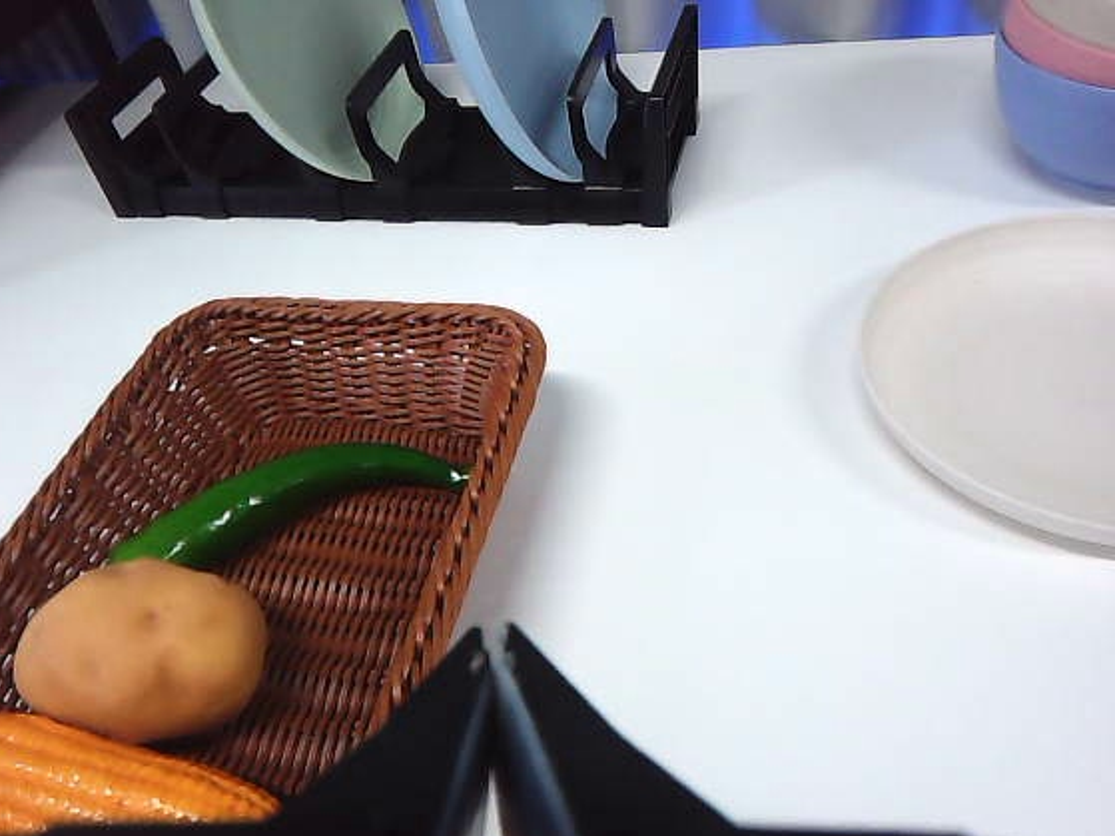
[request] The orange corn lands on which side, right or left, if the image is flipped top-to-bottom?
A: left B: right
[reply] A
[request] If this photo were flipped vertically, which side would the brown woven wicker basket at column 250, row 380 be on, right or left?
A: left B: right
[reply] A
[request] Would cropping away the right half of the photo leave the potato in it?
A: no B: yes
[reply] B
